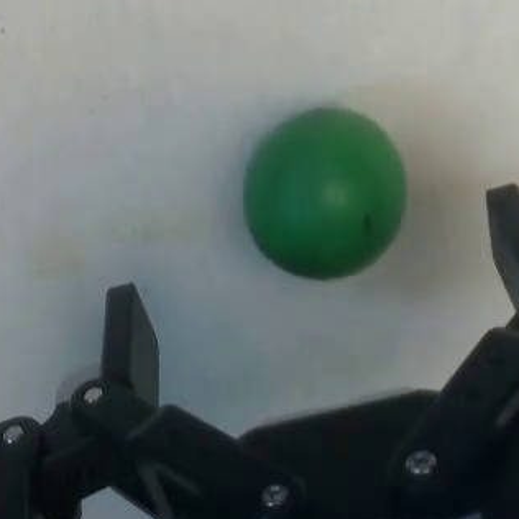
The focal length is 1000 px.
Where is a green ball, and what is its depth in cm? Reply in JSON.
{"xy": [324, 196], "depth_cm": 24.3}
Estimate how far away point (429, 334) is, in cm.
31.1
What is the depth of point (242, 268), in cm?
30.5
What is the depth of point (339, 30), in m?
0.26
